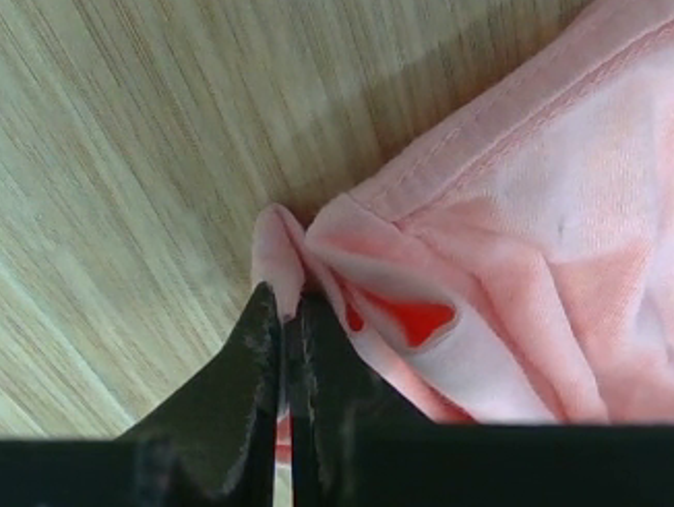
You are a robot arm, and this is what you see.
How far away does the spot at (255, 174) sit from the point where this was shot, in centimeters? No need to be exact. Write numbers in words.
=> fourteen centimetres
Roughly how far is the spot at (102, 313) from the spot at (488, 77) in the actual scene, in centimeters? No need to be exact. Write numbers in words.
=> eight centimetres
Estimate how far from the lens the spot at (408, 466) is. (in centimeters) No need to be exact. Write numbers in words.
=> three centimetres
Which is further into the scene, the spot at (118, 102) or the spot at (102, 313)?
=> the spot at (102, 313)
Along the viewing direction, how far away is the spot at (350, 100), in centimeters? No need to be exact. Write numbers in words.
=> thirteen centimetres
